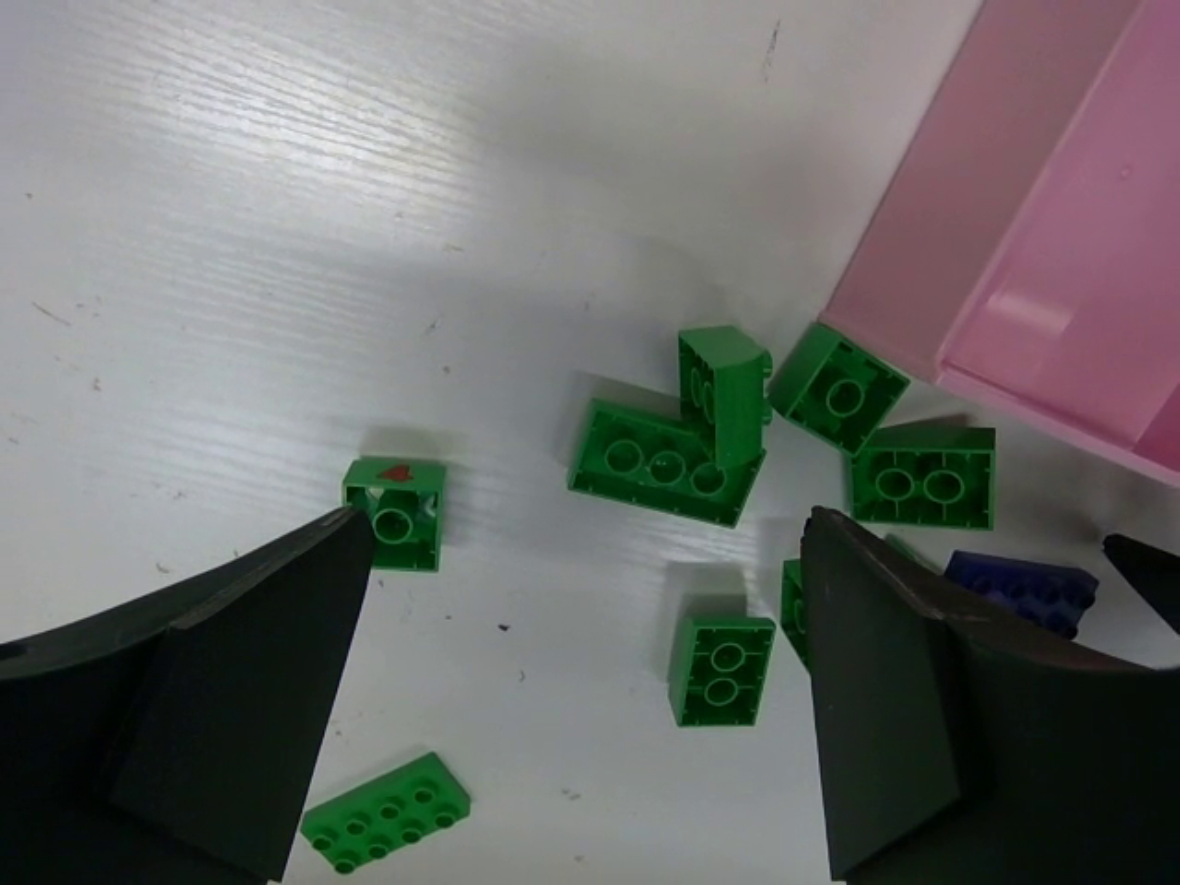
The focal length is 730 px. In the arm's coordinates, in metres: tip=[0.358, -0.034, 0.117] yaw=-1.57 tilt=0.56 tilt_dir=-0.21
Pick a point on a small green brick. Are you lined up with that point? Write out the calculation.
Small green brick: at (719, 653)
Going straight down, the gripper lands at: (533, 399)
Offset right in the image ≈ 0.068 m
Offset up in the image ≈ -0.099 m
Image right, in the arm's axes = (cos(yaw), sin(yaw)) = (cos(-1.57), sin(-1.57)) = (0.001, -1.000)
Image up, in the arm's axes = (-sin(yaw), cos(yaw)) = (1.000, 0.001)
Move = offset right · image right + offset up · image up = 0.068 · (0.001, -1.000) + (-0.099) · (1.000, 0.001) = (-0.099, -0.068) m
Goal = tip + move = (0.358, -0.034) + (-0.099, -0.068) = (0.259, -0.102) m
Distance to move = √((-0.099)² + (-0.068)²) = 0.120 m
Lined up (within 0.02 m)? 0.120 ≥ 0.02, so no
